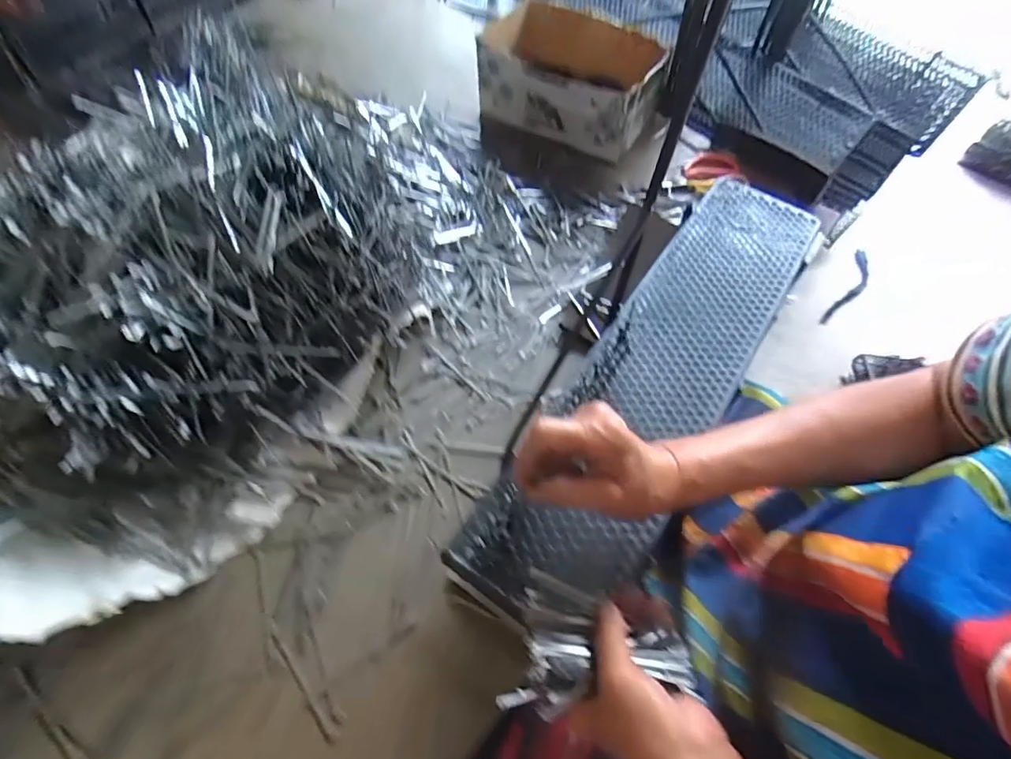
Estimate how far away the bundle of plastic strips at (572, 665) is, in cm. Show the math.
Endpoints: (495, 697), (691, 668)
Actual size ≈ 13.6 cm
Size in the image = √((691 − 495)² + (697 − 668)²) = 198 px
Focal length ≈ 490 px
Depth = focal length × actual size ÷ size in the image = 490 × 13.6 ÷ 198 = 33.7 cm
